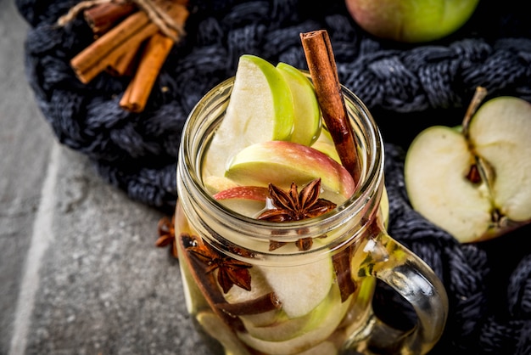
Estimate the camera's range to the cinnamon stick @ (x=336, y=129). I need it in centimetres. About 33.5 centimetres
The star anise @ (x=296, y=208) and the spot at (x=128, y=112): which is further from the camera? The spot at (x=128, y=112)
Along the camera's optical axis, how much farther is the spot at (x=170, y=178) than the jar rim @ (x=267, y=227) in centimetres? About 16.7 centimetres
